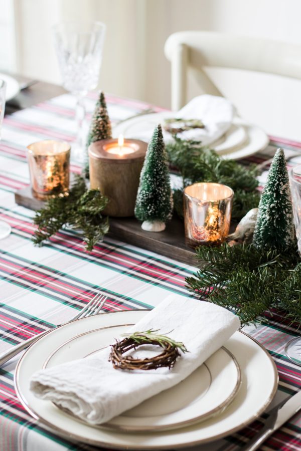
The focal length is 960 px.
Please tell me whether the crystal wine glass at (80, 66) or the white dinner plate at (171, 400) is farther from the camera.
crystal wine glass
So how far away from us is the white folded napkin at (137, 386) in this picture? Answer in centimetres. Just the number.
95.6
Determine whether the stacked white plate at (224, 146) or the point at (187, 355) is closer to the camera.
point at (187, 355)
